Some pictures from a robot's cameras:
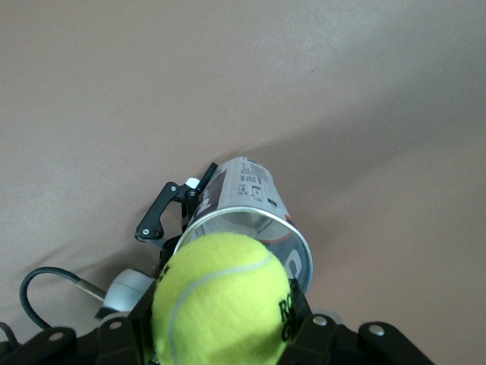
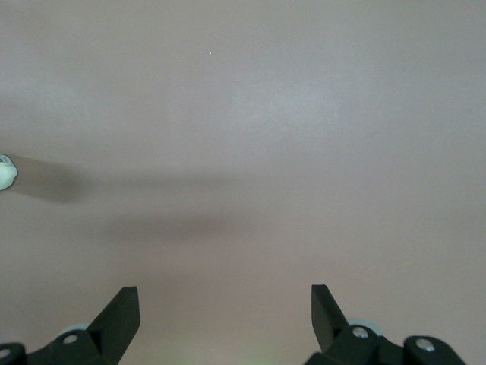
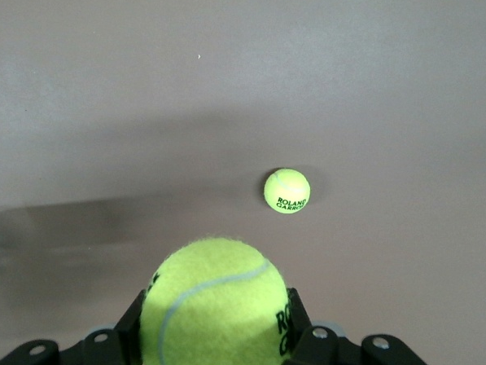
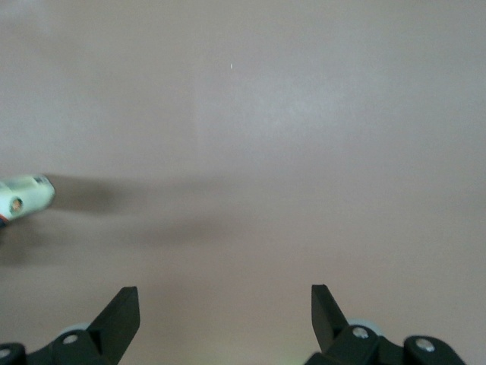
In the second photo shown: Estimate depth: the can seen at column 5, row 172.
55.5 cm.
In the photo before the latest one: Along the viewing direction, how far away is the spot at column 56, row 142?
49.3 cm.
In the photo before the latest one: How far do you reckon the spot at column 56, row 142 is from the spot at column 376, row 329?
64.6 cm.
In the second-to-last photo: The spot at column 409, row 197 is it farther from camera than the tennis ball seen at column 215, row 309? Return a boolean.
True
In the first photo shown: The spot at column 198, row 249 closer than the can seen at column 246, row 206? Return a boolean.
True
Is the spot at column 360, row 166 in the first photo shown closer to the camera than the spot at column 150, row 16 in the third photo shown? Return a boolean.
True
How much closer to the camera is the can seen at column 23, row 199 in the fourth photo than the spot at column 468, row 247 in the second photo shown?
9.8 cm.
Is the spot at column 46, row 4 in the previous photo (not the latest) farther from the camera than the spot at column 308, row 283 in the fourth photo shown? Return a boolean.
False
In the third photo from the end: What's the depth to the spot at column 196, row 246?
61.7 cm.
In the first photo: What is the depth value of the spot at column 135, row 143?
34.4 cm.
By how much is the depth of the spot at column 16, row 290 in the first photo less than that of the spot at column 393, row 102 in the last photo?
23.2 cm.
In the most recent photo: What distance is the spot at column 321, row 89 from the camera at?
59.7 cm.
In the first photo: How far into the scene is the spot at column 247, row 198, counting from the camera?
17.9 cm.
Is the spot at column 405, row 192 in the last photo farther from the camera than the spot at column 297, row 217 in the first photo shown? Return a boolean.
True
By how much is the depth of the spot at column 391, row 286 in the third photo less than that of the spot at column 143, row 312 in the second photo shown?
8.4 cm.
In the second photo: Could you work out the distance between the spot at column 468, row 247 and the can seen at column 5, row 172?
95.2 cm.
